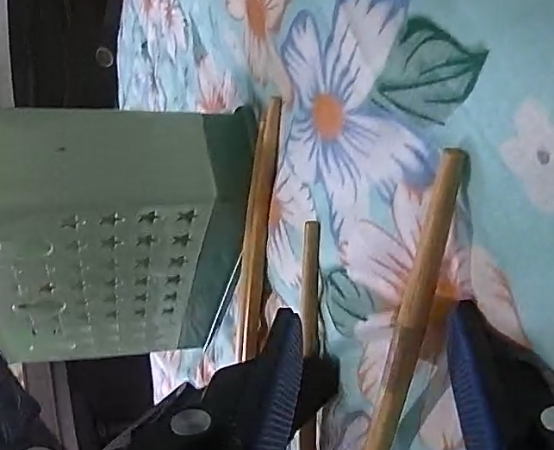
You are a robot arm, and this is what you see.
Need depth of the slanted chopstick at [403, 357] from the camera. I need it in cm. Just the number.
12.1

Do you have the holder in sight?
Yes

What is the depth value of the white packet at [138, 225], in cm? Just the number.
Not in view

